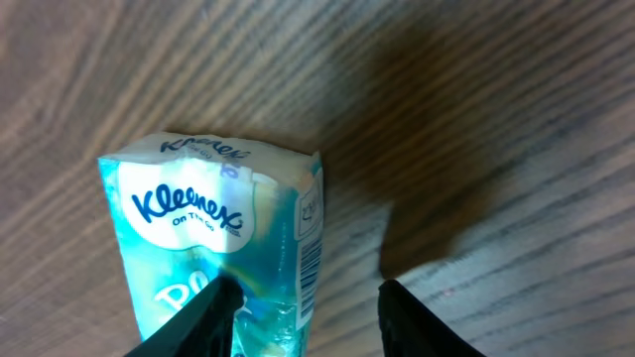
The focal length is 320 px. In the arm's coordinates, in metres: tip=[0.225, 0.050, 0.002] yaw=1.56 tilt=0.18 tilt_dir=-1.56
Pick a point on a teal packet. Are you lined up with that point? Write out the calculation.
Teal packet: at (214, 197)
Spot straight below the gripper: (314, 295)
Error right in the image ≈ -0.023 m
Error up in the image ≈ 0.034 m
Image right, in the arm's axes = (cos(yaw), sin(yaw)) = (cos(1.56), sin(1.56)) = (0.011, 1.000)
Image up, in the arm's axes = (-sin(yaw), cos(yaw)) = (-1.000, 0.011)
Move = error right × image right + error up × image up = -0.023 × (0.011, 1.000) + 0.034 × (-1.000, 0.011) = (-0.034, -0.023) m
Goal = tip + move = (0.225, 0.050) + (-0.034, -0.023) = (0.191, 0.027) m
Length of the move = √((-0.034)² + (-0.023)²) = 0.041 m
Lined up (within 0.02 m)? 0.041 ≥ 0.02, so no
